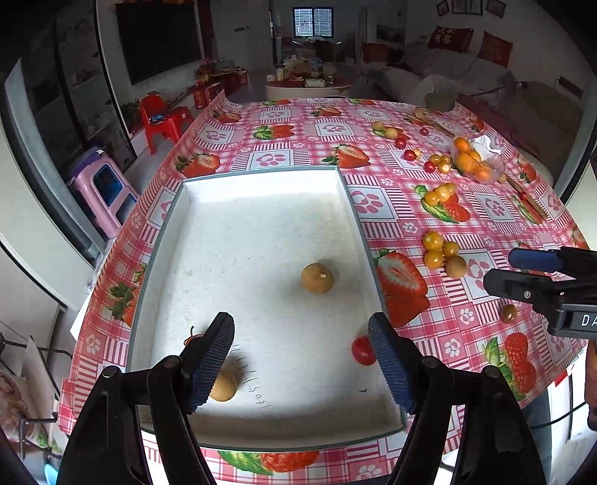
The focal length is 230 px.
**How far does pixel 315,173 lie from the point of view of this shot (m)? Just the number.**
0.283

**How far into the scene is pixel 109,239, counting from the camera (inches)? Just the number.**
40.2

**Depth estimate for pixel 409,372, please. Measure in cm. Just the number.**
6.8

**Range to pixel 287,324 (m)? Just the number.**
0.189

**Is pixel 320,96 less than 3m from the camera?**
yes

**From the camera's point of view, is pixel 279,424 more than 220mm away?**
no

